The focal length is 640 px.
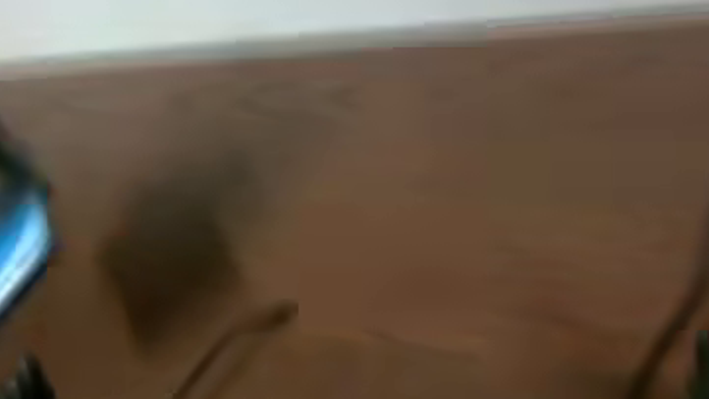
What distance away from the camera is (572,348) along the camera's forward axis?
0.338m

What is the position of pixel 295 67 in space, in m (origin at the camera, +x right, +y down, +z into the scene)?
(-0.059, -0.133, 0.642)

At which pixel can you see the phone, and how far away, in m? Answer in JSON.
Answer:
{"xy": [0, 264], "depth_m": 0.347}

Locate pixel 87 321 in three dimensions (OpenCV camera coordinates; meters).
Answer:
(-0.195, 0.089, 0.468)

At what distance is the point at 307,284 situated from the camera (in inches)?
16.84

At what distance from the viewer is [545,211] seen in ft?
1.346

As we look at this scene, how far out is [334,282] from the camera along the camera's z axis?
1.384 ft

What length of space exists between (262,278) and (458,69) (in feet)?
0.826

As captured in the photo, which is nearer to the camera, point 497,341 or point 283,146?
point 497,341

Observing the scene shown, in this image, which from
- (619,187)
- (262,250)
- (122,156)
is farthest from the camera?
(122,156)

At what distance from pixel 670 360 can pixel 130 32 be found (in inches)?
27.73

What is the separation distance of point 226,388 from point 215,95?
13.79 inches

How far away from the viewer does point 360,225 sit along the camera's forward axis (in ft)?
1.484

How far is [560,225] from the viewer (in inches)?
15.70

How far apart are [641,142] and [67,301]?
43.5cm

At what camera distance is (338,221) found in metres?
0.463

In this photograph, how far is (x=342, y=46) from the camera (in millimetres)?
643

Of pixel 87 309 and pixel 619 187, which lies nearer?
pixel 619 187
